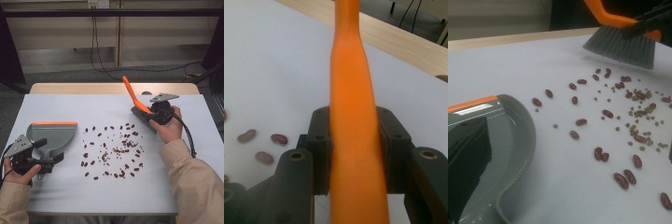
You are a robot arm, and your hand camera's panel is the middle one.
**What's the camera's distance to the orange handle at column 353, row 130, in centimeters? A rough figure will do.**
7 cm or so.

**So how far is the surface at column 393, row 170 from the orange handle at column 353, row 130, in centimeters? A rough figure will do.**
Close to 2 cm.

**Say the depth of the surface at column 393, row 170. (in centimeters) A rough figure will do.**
7 cm.

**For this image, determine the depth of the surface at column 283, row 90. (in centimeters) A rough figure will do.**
Roughly 21 cm from the viewpoint.

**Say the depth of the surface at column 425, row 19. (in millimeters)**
Close to 1583 mm.

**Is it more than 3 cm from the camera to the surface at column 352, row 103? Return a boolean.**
true

